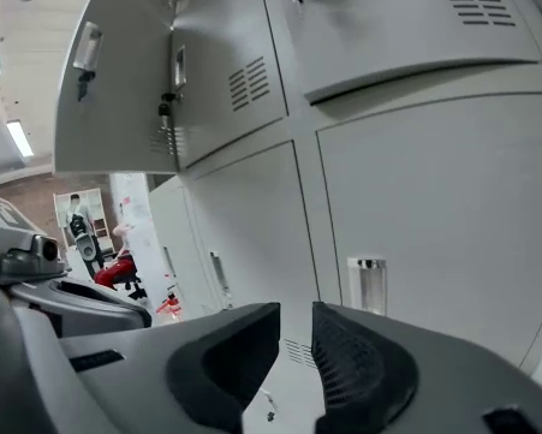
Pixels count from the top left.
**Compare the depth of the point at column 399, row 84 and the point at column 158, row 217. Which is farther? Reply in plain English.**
The point at column 158, row 217.

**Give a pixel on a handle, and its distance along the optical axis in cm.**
column 364, row 283, 18.4 cm

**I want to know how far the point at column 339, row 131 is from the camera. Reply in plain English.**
Roughly 16.8 cm.

